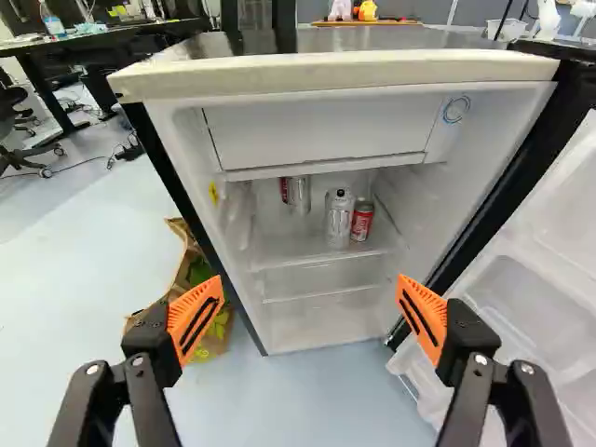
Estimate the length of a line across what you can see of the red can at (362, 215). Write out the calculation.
Physical size ~ 10.9 cm
Endpoints: (359, 241), (365, 199)
Size in the image = sqrt((365 - 359)**2 + (241 - 199)**2) = 42 px
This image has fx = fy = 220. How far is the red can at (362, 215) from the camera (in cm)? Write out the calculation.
Depth = focal length * physical size / size in the image = 220 * 10.9 / 42 = 57.1 cm
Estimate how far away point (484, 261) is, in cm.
30.4
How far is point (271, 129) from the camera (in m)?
0.303
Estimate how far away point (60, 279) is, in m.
0.964
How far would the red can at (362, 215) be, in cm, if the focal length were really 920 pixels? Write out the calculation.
Depth = focal length * physical size / size in the image = 920 * 10.9 / 42 = 238.8 cm
